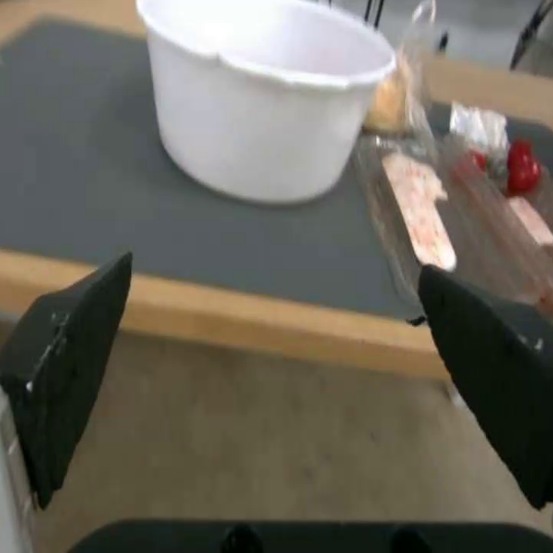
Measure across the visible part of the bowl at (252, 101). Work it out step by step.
Real size: about 18.0 cm
Edge pixels: (155, 101), (373, 101)
Apparent size = 373 - 155 = 218 px
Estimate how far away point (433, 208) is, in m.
0.333
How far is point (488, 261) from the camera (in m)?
0.320
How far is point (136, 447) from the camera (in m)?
0.964
